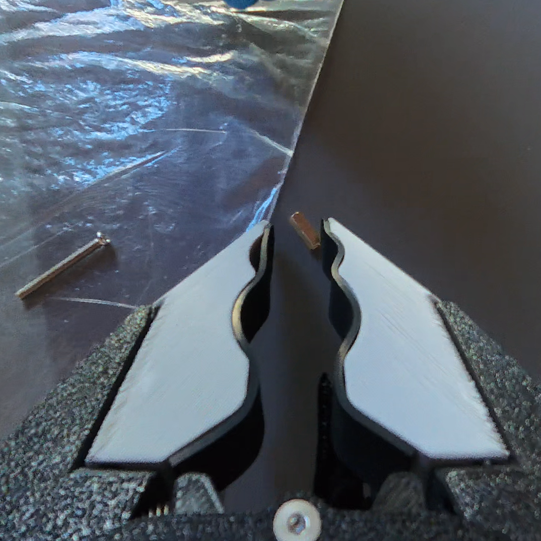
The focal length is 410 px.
the spot at 347,201 camera distance ... 16 cm
the spot at 64,422 camera distance ... 7 cm
the spot at 287,245 camera distance ... 16 cm
